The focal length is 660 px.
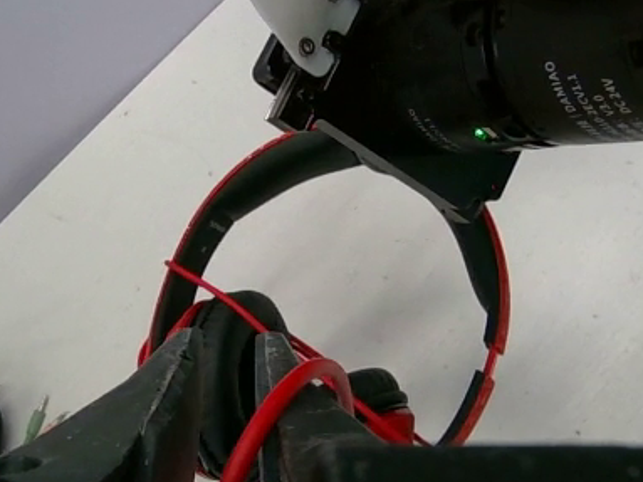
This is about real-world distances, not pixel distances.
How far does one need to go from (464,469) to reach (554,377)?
395 millimetres

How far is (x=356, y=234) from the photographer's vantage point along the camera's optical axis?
0.503 m

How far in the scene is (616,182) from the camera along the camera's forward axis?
18.04 inches

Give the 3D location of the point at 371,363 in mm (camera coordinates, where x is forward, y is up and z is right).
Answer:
(443, -82, 33)

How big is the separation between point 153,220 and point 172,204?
2.2cm

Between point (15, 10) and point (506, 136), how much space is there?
54.6 cm

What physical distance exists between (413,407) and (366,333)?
63 mm

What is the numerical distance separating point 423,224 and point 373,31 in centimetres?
28.4

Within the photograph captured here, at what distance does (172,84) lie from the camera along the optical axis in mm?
681

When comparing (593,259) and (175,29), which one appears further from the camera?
(175,29)

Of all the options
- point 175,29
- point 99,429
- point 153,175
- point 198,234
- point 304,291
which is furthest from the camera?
point 175,29

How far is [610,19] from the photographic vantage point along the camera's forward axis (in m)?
0.145

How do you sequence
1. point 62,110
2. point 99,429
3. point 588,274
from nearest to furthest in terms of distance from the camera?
point 99,429, point 588,274, point 62,110

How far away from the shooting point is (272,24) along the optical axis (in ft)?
0.665

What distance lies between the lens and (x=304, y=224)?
52.4cm

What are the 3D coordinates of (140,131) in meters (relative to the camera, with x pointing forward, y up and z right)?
(0.657, 0.110, -0.184)

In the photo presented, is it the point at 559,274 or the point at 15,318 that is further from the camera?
the point at 15,318

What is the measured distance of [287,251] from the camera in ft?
1.694

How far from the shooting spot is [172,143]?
0.631 metres

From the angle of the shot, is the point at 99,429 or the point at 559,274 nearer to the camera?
the point at 99,429

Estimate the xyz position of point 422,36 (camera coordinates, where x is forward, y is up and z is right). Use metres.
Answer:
(0.196, 0.059, 0.029)

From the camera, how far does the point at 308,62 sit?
0.693ft

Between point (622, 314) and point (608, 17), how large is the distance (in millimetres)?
304
